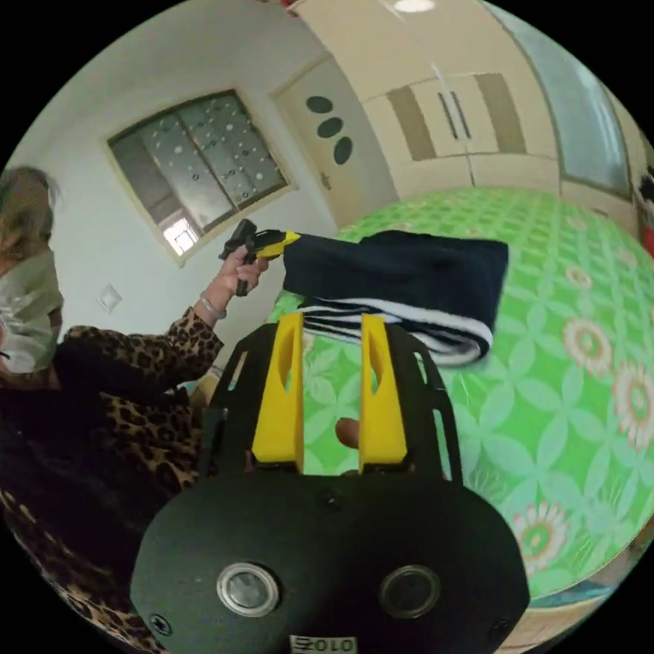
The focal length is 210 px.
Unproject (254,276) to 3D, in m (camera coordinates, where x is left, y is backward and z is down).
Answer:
(0.162, -0.447, -0.115)

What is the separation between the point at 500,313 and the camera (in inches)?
9.69

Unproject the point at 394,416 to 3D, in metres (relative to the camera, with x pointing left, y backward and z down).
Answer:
(-0.024, -0.068, 0.032)

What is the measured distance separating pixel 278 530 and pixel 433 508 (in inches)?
1.57

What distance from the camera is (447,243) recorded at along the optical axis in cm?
39.9

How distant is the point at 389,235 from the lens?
0.52 metres

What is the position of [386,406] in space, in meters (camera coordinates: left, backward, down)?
(-0.022, -0.072, 0.029)

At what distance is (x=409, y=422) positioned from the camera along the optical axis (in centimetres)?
6.6

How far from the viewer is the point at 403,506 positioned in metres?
0.04

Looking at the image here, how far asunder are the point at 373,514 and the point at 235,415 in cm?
5.8

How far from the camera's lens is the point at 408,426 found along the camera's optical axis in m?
0.07

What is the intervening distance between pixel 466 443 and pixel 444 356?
10.7 cm

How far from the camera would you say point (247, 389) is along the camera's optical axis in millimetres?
79

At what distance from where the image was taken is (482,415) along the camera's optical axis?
0.568ft

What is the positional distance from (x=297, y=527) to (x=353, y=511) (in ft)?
0.05

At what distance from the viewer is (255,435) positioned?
2.50 inches

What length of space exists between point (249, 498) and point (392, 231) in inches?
23.86
